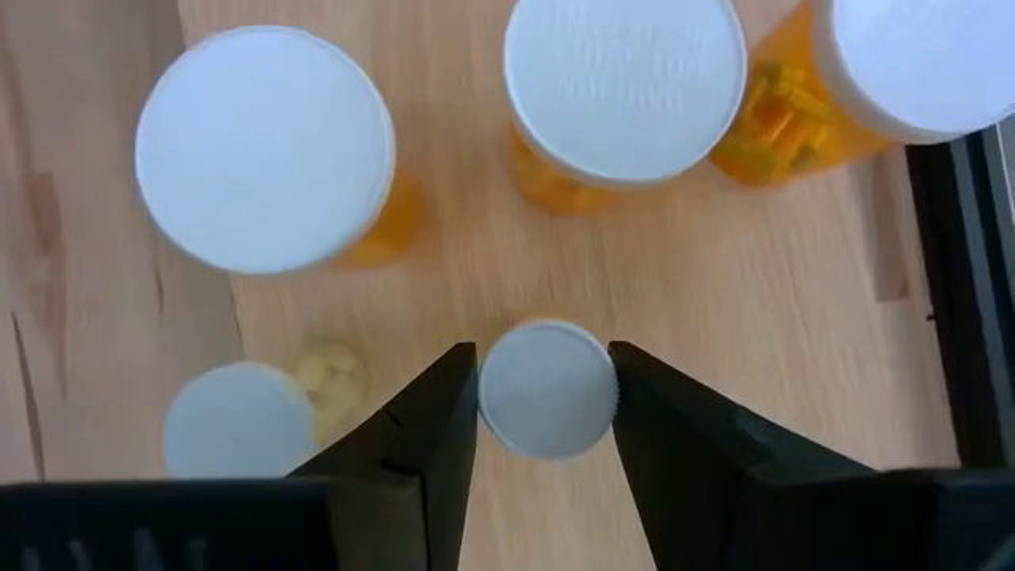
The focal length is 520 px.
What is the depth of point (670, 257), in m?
0.160
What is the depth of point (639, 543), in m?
0.158
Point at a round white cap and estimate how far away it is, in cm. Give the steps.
Location: (238, 435)
Opposite edges: (165, 421), (310, 418)
Apparent span = √((310 − 165)² + (421 − 418)²) = 145 px
Physical span ≈ 2.7 cm
Distance = focal length × physical span ÷ apparent span = 520 × 2.7 ÷ 145 = 9.7 cm
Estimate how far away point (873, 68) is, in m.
0.095
